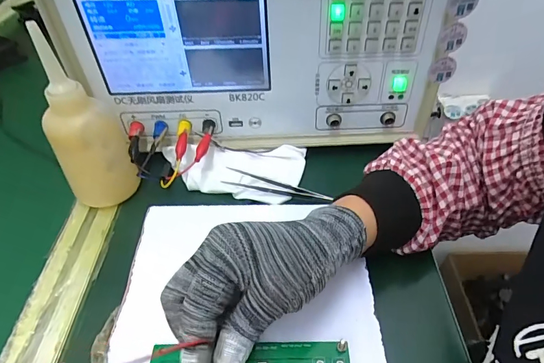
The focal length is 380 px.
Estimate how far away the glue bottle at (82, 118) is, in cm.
33.7
